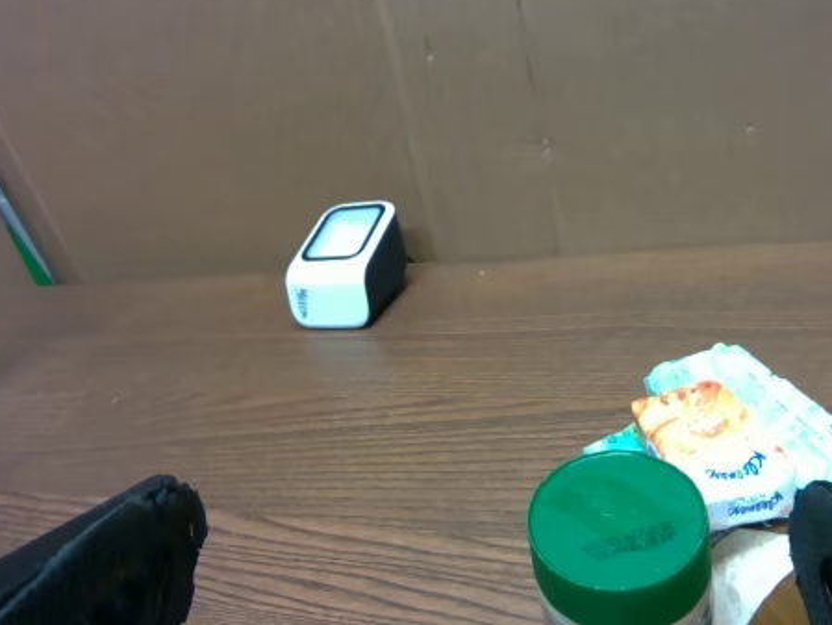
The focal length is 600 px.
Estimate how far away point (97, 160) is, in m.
0.814
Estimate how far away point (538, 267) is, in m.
0.633
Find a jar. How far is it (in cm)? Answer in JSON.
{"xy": [616, 510], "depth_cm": 21.8}
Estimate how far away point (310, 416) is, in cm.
46.0
